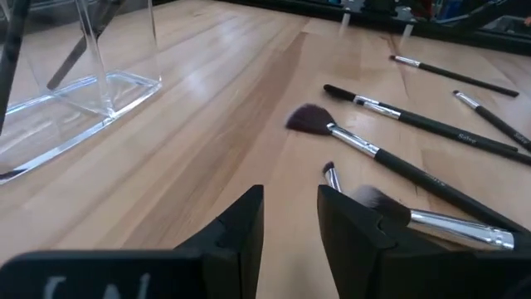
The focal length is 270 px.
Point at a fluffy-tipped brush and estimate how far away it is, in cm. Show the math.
Location: (474, 235)
Endpoints: (435, 236), (441, 215)
Apparent span = √((441 - 435)² + (236 - 215)²) = 22 px
Physical span ≈ 1.1 cm
Distance = focal length × physical span / apparent span = 270 × 1.1 / 22 = 13.5 cm
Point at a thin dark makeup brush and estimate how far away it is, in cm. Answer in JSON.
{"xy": [310, 120], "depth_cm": 19.9}
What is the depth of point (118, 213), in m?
0.124
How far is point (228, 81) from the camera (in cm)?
24.3
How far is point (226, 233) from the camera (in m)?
0.067
